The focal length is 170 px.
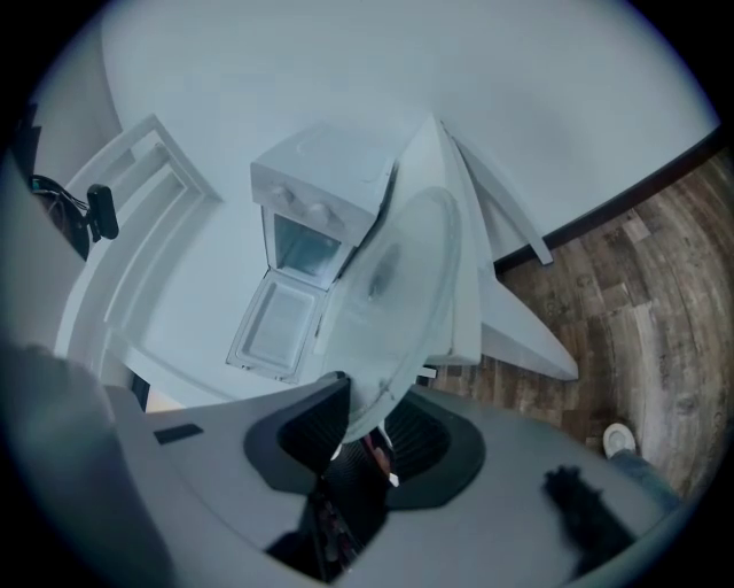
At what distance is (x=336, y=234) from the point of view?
1.084 ft

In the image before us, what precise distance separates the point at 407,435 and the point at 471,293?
0.09 metres

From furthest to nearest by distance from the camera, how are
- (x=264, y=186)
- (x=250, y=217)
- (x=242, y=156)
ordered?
(x=250, y=217) → (x=242, y=156) → (x=264, y=186)

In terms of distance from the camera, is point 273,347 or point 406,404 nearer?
point 406,404

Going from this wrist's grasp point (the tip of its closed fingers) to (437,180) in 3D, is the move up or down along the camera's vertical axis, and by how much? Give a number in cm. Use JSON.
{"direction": "up", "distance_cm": 16.8}

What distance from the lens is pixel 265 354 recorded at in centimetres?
47.3

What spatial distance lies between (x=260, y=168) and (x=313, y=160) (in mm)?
95

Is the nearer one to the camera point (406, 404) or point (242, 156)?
point (406, 404)

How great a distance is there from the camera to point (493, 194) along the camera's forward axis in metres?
0.43

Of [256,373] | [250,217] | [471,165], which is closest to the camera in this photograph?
[471,165]

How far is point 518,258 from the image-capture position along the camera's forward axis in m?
0.67

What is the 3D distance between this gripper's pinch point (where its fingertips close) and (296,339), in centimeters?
49.4

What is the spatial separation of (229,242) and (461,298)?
3.472ft

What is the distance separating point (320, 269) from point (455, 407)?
634 mm

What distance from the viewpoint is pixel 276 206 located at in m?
0.28

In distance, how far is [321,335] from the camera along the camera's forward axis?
521mm

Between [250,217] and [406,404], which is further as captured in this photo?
[250,217]

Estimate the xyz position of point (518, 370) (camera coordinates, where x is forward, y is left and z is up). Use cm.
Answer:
(54.5, -61.2, -31.2)

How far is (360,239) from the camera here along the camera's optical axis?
12.95 inches

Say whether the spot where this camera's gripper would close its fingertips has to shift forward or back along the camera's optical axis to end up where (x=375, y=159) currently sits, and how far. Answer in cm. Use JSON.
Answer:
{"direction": "forward", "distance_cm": 24.7}

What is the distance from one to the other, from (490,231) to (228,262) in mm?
1216

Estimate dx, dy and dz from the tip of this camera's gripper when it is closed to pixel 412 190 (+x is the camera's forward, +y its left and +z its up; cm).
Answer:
(10.9, -6.6, 19.8)

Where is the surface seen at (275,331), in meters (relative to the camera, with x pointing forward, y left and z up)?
(0.514, 0.303, -0.120)

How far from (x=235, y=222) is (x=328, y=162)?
0.86 m

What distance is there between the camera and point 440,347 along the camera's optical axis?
0.257 ft

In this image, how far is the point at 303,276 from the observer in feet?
2.00

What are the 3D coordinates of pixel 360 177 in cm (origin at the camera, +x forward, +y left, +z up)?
(29.6, 1.7, 22.5)
